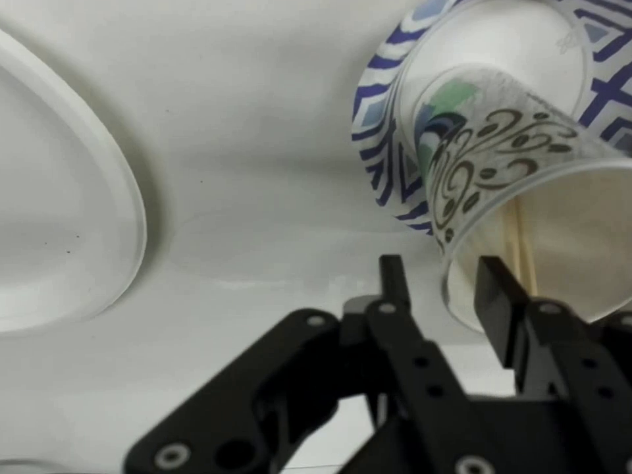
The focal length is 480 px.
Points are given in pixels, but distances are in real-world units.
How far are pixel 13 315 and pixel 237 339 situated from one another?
0.463ft

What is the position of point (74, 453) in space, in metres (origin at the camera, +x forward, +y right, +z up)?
(0.466, -0.223, -0.201)

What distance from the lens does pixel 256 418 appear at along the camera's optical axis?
3.56 inches

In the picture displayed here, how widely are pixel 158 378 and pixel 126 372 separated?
0.078ft

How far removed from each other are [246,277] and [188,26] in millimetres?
159

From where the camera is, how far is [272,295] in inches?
13.22

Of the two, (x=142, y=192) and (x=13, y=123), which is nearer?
(x=13, y=123)

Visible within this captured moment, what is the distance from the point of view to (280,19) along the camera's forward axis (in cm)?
21.8

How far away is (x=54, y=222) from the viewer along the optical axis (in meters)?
0.283

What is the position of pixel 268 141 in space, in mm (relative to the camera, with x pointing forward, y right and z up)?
(258, -25, 50)

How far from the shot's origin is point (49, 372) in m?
0.378

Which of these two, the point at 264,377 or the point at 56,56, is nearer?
the point at 264,377

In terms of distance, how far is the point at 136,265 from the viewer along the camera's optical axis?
29.0cm

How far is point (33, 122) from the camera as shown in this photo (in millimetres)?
243

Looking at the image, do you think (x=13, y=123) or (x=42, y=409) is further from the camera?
(x=42, y=409)

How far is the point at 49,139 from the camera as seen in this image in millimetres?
249

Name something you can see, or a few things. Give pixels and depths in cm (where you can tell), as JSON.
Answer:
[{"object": "patterned paper cup", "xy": [505, 148], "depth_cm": 15.6}, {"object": "thin pale chopsticks", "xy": [513, 240]}, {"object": "plain white round dish", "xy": [19, 178], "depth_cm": 26.4}]

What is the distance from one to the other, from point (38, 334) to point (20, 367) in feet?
0.149
